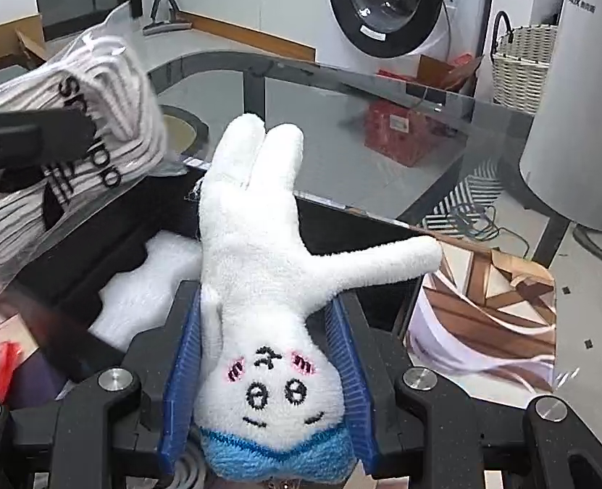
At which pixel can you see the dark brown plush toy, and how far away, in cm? This image doesn't seem to have a dark brown plush toy in it.
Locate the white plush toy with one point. <267, 266>
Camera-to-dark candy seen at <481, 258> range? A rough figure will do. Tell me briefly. The camera can't see the dark candy from here.
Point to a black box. <101, 259>
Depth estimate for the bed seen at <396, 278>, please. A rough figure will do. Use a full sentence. I'd need a view that shows the bed, and this one doesn't.
